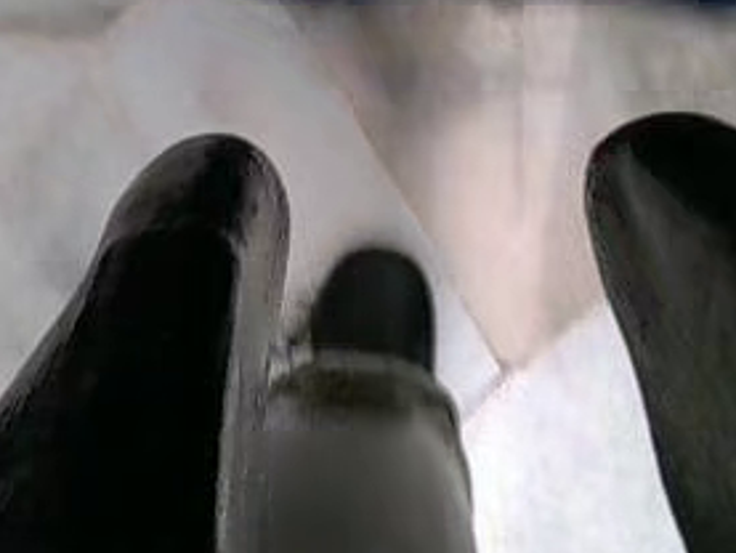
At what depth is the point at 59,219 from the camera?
2.110 feet

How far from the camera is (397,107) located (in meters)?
0.628

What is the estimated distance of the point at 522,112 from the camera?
0.628m

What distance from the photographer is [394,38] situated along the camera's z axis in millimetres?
621

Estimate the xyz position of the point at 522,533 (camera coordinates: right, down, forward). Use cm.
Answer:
(8.9, 14.8, 66.7)

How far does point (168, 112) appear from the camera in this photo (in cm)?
63.1

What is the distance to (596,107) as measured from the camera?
627mm

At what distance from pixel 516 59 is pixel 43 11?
285mm

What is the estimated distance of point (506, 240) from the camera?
2.101ft

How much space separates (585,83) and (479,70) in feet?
0.201

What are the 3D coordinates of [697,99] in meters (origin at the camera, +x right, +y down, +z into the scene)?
(0.188, -0.102, 0.626)

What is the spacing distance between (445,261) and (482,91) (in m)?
0.102

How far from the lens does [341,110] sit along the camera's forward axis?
629mm

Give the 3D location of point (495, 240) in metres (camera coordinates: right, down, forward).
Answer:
(0.074, -0.022, 0.640)

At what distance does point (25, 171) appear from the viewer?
63.9 centimetres
